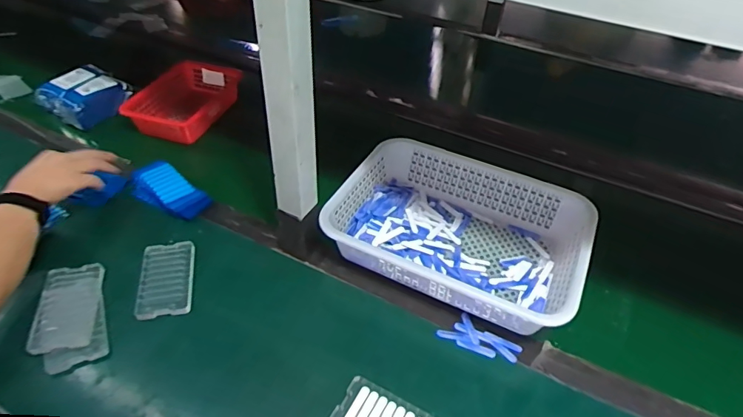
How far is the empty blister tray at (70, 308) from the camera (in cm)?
60.8
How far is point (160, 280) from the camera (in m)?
0.639
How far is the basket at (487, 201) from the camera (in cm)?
71.8
